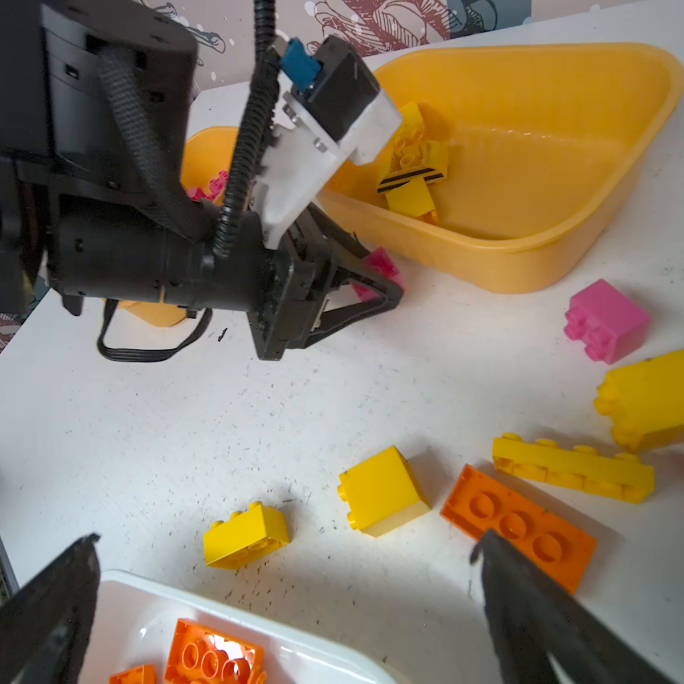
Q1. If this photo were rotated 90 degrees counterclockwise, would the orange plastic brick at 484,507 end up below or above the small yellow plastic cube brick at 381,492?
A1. above

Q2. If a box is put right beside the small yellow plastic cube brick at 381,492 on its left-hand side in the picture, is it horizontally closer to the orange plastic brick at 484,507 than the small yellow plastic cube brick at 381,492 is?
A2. no

